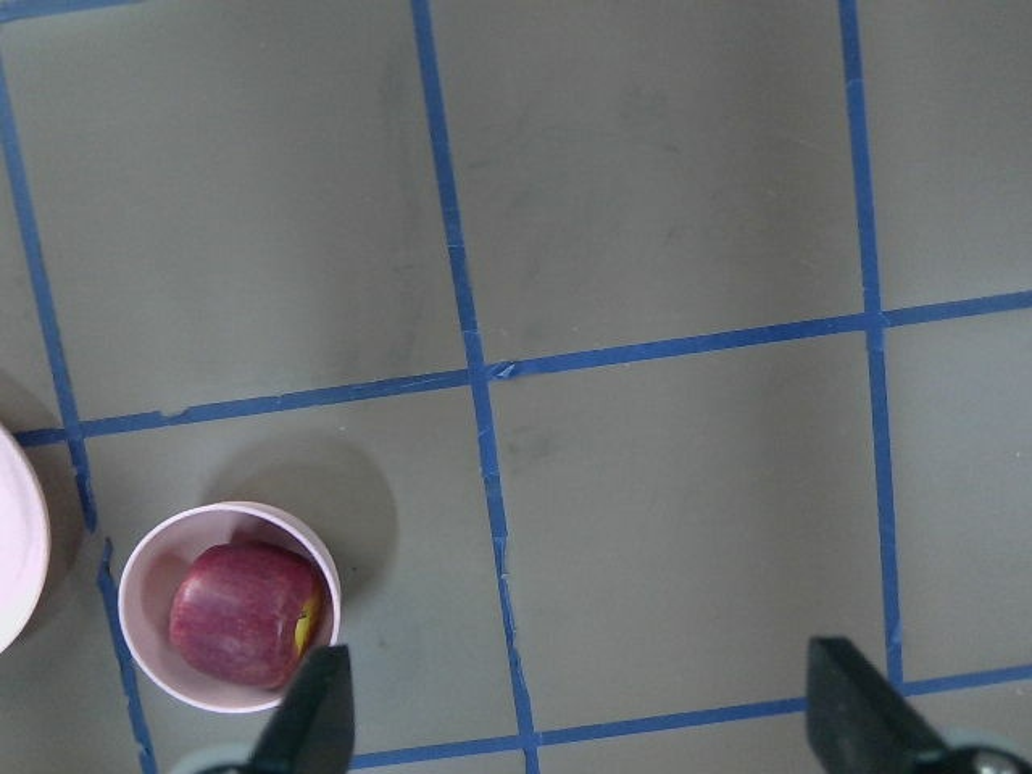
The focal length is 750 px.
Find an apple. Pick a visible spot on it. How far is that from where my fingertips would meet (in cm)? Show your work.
Where the fingertips would meet: at (575, 659), depth ≈ 16.0 cm
Apple: at (239, 611), depth ≈ 38.8 cm
Ahead = object depth - fingertip depth = 38.8 - 16.0 = 22.8 cm
Right of the fingertips ≈ -15.7 cm
Down from the fingertips ≈ 5.8 cm
Straight-line distance = √(ahead² + right² + down²) = √(22.8² + (-15.7)² + 5.8²) = 28.3 cm
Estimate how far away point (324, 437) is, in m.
0.45
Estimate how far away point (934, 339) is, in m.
0.44
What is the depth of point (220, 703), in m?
0.42
